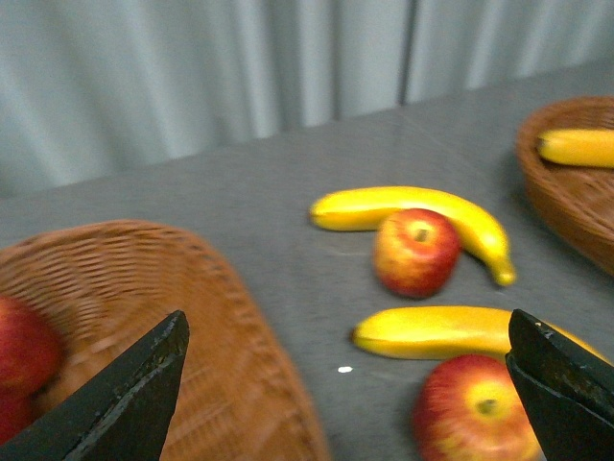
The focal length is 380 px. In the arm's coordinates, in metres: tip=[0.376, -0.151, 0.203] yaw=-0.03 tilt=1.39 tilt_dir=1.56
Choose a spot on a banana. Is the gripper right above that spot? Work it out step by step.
Banana: at (432, 331)
Going straight down, the gripper lands: below the image
Offset right in the image ≈ 0.072 m
Offset up in the image ≈ 0.096 m
Image right, in the arm's axes = (cos(yaw), sin(yaw)) = (cos(-0.03), sin(-0.03)) = (1.000, -0.030)
Image up, in the arm's axes = (-sin(yaw), cos(yaw)) = (0.030, 1.000)
Move = offset right * image right + offset up * image up = 0.072 * (1.000, -0.030) + 0.096 * (0.030, 1.000) = (0.075, 0.094) m
New position = tip + move = (0.376, -0.151) + (0.075, 0.094) = (0.451, -0.057) m
Length of the move = sqrt(0.075^2 + 0.094^2) = 0.120 m
Lined up (within 0.02 m)? 0.120 >= 0.02, so no
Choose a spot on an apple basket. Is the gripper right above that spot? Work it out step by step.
Apple basket: at (103, 280)
Going straight down, the gripper lands: below the image
Offset right in the image ≈ -0.185 m
Offset up in the image ≈ 0.152 m
Image right, in the arm's axes = (cos(yaw), sin(yaw)) = (cos(-0.03), sin(-0.03)) = (1.000, -0.030)
Image up, in the arm's axes = (-sin(yaw), cos(yaw)) = (0.030, 1.000)
Move = offset right * image right + offset up * image up = -0.185 * (1.000, -0.030) + 0.152 * (0.030, 1.000) = (-0.180, 0.158) m
New position = tip + move = (0.376, -0.151) + (-0.180, 0.158) = (0.196, 0.007) m
Length of the move = sqrt((-0.180)^2 + 0.158^2) = 0.240 m
Lined up (within 0.02 m)? 0.240 >= 0.02, so no
